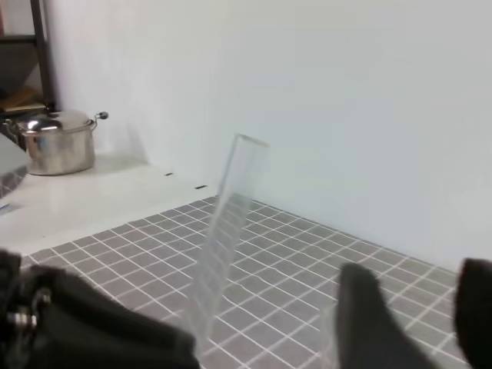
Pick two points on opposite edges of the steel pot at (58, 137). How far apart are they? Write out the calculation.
Actual size ≈ 17.5 cm
Edge pixels: (58, 112), (66, 173)
Size in the image = √((66 - 58)² + (173 - 112)²) = 62 px
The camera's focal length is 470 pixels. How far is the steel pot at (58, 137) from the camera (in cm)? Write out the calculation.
Distance = focal length × actual size / size in the image = 470 × 17.5 / 62 = 132.7 cm
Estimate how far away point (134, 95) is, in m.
1.36
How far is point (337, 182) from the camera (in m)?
0.90
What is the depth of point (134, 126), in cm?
139.6
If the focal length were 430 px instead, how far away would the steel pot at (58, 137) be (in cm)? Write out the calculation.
Distance = focal length × actual size / size in the image = 430 × 17.5 / 62 = 121.4 cm
